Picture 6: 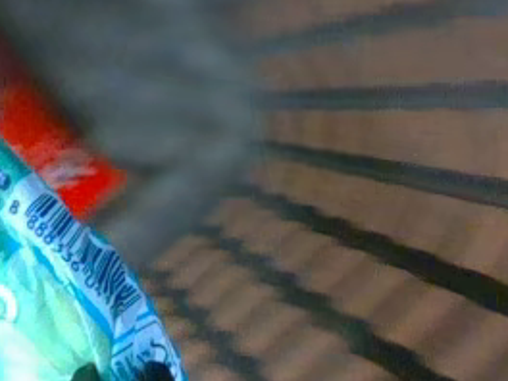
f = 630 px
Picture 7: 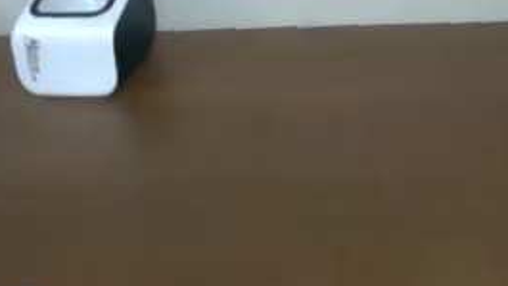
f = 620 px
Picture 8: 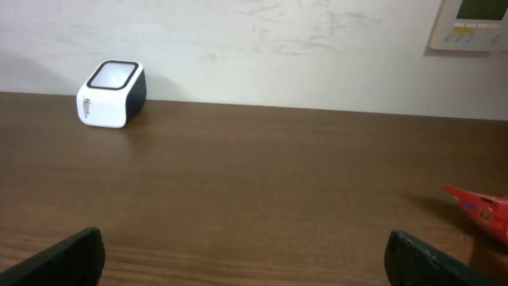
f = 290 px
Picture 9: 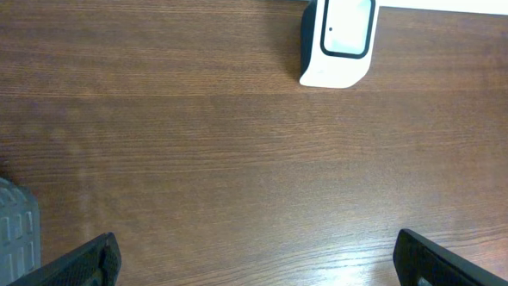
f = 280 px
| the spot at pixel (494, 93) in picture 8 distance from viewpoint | 619mm |
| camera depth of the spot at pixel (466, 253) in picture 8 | 318mm |
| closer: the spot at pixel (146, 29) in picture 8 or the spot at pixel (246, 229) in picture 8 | The spot at pixel (246, 229) in picture 8 |
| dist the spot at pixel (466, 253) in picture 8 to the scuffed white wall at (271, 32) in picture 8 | 457mm |
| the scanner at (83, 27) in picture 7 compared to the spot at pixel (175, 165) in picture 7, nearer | The spot at pixel (175, 165) in picture 7 |
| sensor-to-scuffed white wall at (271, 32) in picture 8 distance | 562mm |
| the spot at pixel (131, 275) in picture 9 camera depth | 354mm |
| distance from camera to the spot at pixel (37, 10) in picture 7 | 550mm |
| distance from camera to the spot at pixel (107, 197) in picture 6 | 324mm |
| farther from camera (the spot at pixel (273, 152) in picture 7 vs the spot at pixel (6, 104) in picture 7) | The spot at pixel (6, 104) in picture 7 |
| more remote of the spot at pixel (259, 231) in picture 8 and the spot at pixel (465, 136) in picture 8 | The spot at pixel (465, 136) in picture 8 |
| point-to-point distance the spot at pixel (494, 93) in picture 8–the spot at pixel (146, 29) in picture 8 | 731mm |
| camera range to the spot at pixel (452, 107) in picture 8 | 638mm |
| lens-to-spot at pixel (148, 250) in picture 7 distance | 378mm |
